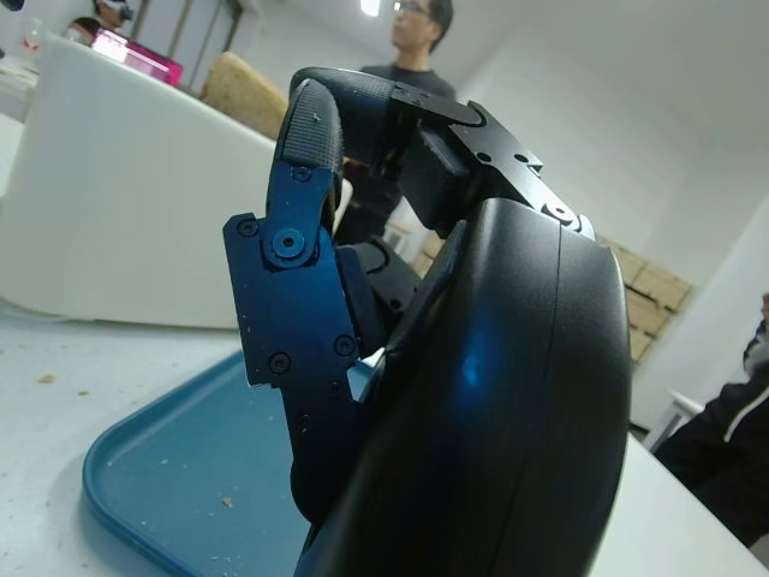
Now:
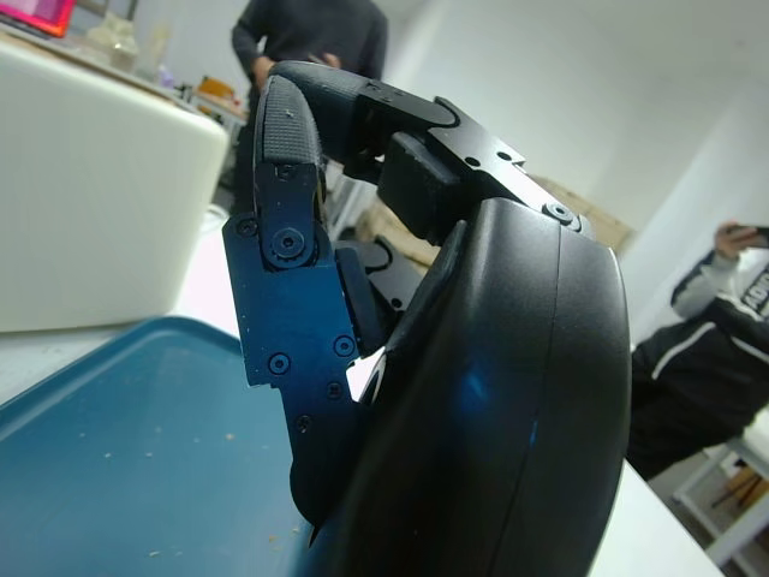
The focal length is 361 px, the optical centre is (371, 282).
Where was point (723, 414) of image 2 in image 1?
out of view
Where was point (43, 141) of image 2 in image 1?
[233, 183]
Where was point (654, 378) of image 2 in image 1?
[726, 440]
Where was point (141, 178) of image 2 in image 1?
hidden
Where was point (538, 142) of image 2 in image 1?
[585, 199]
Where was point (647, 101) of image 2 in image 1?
[697, 159]
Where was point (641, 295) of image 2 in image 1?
[707, 357]
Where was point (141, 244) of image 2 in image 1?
hidden
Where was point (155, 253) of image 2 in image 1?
hidden
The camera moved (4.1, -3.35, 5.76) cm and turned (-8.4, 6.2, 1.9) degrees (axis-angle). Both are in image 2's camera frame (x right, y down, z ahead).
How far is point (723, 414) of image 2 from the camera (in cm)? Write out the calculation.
Same point in image 1: out of view, so can't triangulate
Depth ≈ 101.2 cm
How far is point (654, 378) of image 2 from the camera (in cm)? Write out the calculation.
Same point in image 1: (726, 440)
Lens distortion: too large to triangulate
Depth ≈ 115.9 cm
